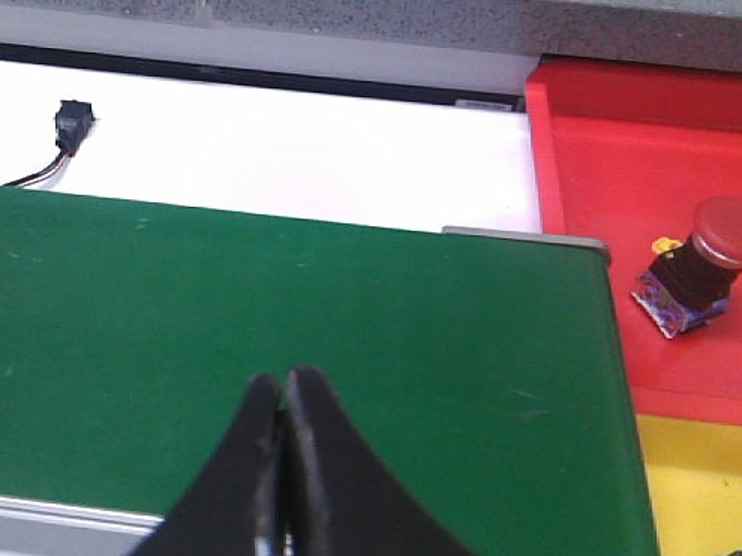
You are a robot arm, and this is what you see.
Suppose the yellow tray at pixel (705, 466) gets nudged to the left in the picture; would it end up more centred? yes
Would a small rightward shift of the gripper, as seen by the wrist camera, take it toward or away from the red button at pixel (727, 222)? toward
